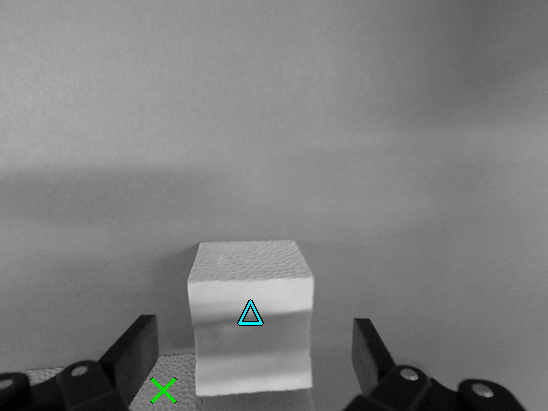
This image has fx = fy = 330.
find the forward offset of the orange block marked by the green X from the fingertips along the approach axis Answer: ~24 mm
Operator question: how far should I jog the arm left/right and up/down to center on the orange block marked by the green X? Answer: 56 mm to the left, then 46 mm down
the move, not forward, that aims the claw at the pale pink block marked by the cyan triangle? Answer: 2 mm to the left, then 13 mm up
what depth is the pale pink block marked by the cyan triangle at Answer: ~158 mm
